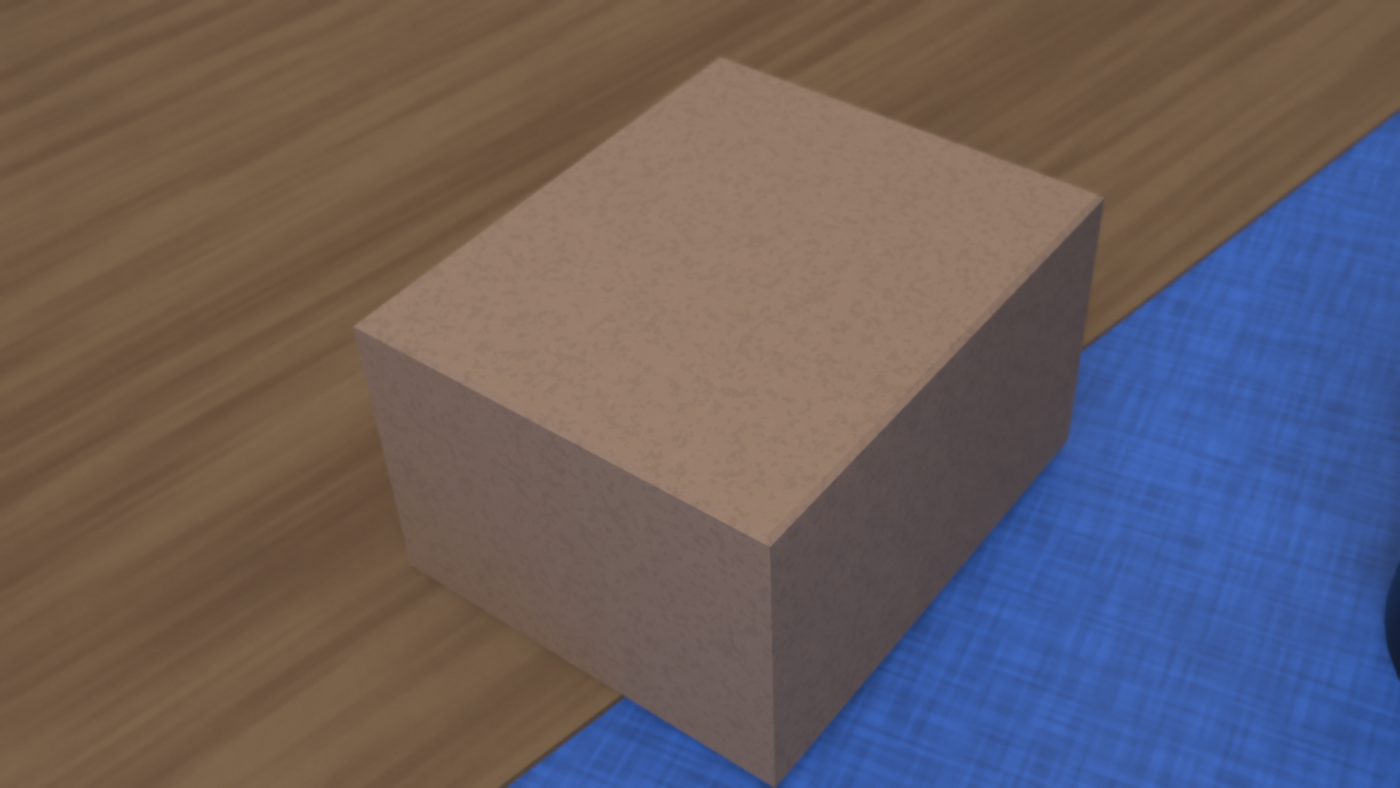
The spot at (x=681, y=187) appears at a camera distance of 0.23 metres.
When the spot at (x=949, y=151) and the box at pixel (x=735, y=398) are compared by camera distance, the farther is the spot at (x=949, y=151).
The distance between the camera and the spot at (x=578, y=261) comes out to 0.22 metres.
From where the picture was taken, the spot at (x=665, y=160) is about 0.24 metres away.
